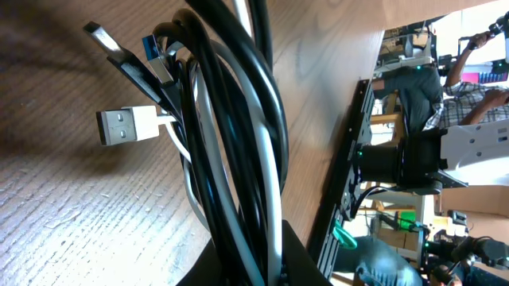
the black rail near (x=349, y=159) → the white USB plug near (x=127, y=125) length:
37.6 cm
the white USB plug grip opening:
1.7 cm
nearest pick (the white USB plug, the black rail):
the white USB plug
